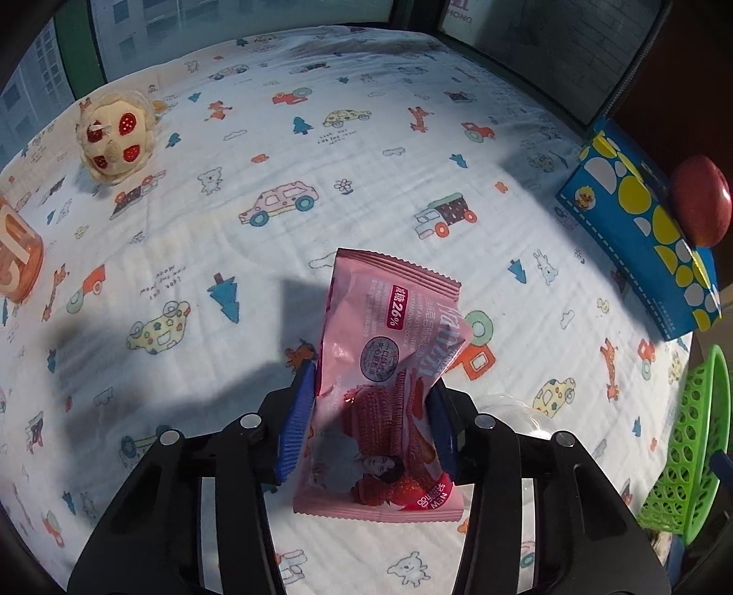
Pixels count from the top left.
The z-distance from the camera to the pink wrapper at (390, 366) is 12 cm.
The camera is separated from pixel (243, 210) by 17 cm.
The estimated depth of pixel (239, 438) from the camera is 7 cm.
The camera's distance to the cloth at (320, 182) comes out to 19 cm.
